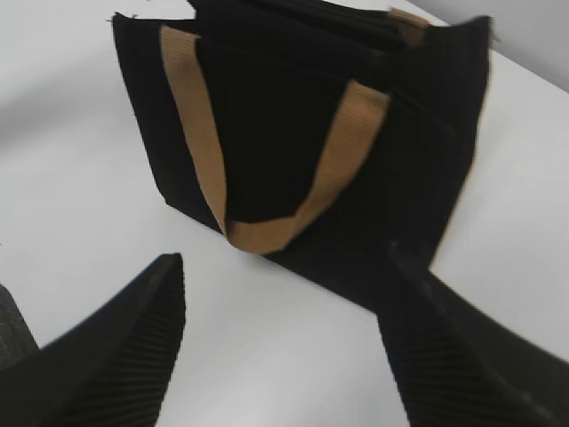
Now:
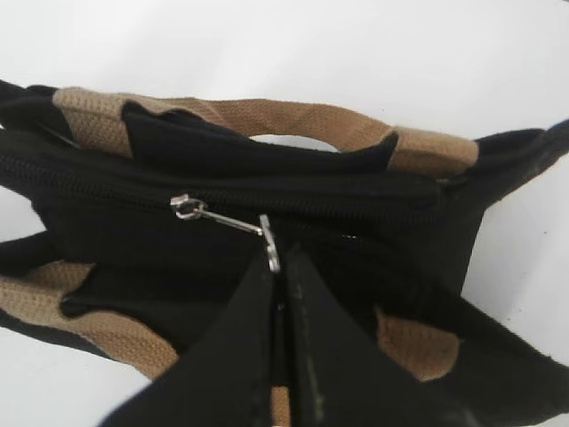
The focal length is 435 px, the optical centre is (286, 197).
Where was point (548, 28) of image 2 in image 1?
[540, 87]
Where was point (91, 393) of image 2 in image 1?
[113, 234]
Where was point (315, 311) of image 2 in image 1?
on the gripper
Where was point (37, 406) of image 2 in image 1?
[61, 233]
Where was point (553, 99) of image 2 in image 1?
[532, 129]
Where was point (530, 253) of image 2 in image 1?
[491, 218]
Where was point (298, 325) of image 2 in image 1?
on the gripper
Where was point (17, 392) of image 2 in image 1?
[47, 220]
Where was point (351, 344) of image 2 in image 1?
on the gripper
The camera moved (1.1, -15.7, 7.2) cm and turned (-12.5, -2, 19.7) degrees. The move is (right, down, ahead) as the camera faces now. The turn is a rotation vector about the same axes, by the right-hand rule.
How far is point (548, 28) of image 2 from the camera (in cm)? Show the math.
Match in image 1: (540, 87)
Lens distortion: small
Without the rotation = (540, 87) rotated by (12.5, 2, -19.7) degrees = (513, -120)
Parallax in y = -120 - 28 = -148 px
Pixels from centre = -120 - 197 = -317 px
Depth = (focal length · move down - pixels from centre · move ahead) / parallax = (435 · (-15.7) - (-317) · 7.2) / (-148) = (-6829.5 - (-2282.4)) / (-148) = -4547.1 / (-148) = 30.7 cm
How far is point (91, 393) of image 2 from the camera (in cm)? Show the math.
Match in image 1: (113, 234)
Lens distortion: small
Without the rotation = (113, 234) rotated by (12.5, 2, -19.7) degrees = (138, 193)
Parallax in y = 193 - 393 = -200 px
Pixels from centre = 193 - 197 = -4 px
Depth = (focal length · move down - pixels from centre · move ahead) / parallax = (435 · (-15.7) - (-4) · 7.2) / (-200) = (-6829.5 - (-28.8)) / (-200) = -6800.7 / (-200) = 34.0 cm
